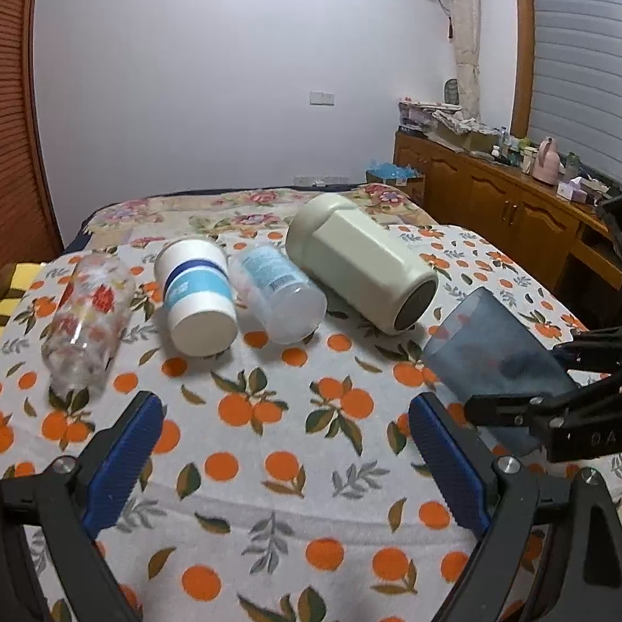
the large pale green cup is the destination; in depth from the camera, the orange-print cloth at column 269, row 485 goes farther
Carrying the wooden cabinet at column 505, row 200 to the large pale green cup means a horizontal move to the left in the frame.
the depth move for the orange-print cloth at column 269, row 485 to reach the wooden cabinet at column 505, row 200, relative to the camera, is farther
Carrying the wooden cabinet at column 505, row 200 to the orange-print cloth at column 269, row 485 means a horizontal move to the left in the frame.
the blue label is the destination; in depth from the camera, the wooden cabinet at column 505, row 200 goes closer
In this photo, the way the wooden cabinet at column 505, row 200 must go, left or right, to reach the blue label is left.
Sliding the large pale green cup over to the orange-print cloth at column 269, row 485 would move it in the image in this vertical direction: down.
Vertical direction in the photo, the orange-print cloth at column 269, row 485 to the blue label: up.
